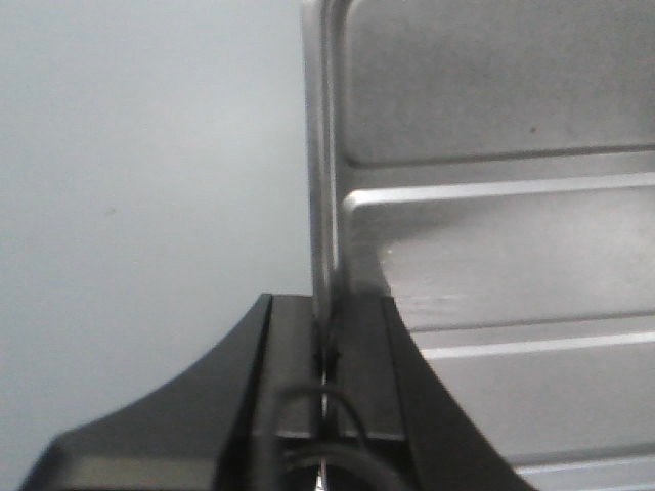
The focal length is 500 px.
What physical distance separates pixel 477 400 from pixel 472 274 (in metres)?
0.042

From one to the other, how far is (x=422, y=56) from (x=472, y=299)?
0.210ft

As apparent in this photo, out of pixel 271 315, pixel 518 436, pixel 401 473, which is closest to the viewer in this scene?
pixel 401 473

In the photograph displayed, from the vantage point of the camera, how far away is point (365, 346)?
0.090 metres

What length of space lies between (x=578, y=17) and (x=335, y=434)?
108 millimetres

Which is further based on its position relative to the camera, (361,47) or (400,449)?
(361,47)

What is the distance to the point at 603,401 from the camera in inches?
5.90

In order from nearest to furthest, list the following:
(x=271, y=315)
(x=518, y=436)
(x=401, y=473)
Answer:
(x=401, y=473) < (x=271, y=315) < (x=518, y=436)

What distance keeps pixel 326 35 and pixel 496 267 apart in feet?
0.234

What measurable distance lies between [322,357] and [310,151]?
0.139 ft

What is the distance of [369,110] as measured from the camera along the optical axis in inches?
4.67

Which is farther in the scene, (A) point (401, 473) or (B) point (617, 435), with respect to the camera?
(B) point (617, 435)

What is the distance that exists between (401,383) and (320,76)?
0.206ft

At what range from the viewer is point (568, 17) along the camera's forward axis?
4.69 inches

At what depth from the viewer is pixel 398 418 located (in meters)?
0.072

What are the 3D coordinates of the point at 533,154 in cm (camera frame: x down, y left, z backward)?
(-1.7, -5.3, -12.5)

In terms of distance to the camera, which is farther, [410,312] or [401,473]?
[410,312]

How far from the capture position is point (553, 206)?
0.127 metres

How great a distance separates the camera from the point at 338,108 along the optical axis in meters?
0.119

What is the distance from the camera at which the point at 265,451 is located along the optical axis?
72mm

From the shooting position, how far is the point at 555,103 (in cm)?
12.2

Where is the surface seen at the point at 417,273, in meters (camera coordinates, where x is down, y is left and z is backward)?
(0.013, -0.026, -0.132)

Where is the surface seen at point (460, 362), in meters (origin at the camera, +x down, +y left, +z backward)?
(0.039, -0.041, -0.144)
